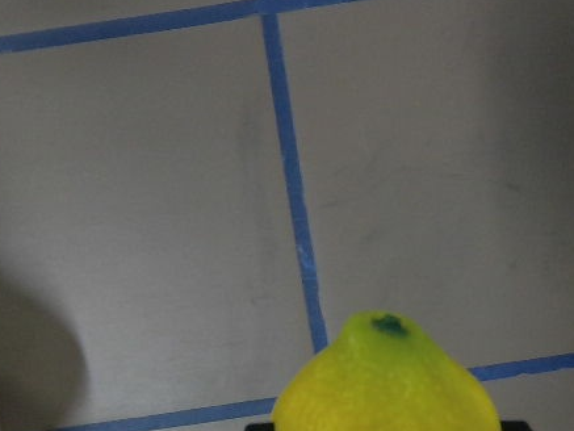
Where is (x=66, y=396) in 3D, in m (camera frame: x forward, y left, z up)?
(0.392, 0.137, -0.113)

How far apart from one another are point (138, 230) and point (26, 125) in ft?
0.289

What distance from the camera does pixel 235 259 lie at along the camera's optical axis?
37.3 centimetres

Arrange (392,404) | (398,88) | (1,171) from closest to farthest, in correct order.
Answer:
(392,404), (398,88), (1,171)

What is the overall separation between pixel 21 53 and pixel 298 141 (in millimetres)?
167

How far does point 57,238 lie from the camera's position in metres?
0.380

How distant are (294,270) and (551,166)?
167 millimetres

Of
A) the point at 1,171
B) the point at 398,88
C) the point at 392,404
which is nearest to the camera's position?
the point at 392,404

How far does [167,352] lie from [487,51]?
26.5cm

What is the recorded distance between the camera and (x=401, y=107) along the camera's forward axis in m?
0.355

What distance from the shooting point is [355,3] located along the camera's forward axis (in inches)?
13.77

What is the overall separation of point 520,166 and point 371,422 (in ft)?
0.886

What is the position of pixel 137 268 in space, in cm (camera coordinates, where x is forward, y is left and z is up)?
(37.8, 9.0, -3.2)

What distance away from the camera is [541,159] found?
1.156 feet

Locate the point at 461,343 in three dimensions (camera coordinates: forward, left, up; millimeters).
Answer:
(369, -109, -80)

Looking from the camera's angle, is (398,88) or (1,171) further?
(1,171)

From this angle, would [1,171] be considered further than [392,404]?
Yes

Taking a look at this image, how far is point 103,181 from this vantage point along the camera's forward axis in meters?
0.374

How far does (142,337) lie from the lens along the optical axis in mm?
383

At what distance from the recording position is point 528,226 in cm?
35.8

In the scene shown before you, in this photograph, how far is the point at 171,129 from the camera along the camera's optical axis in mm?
367

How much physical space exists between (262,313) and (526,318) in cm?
16.4

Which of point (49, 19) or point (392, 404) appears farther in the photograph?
point (49, 19)
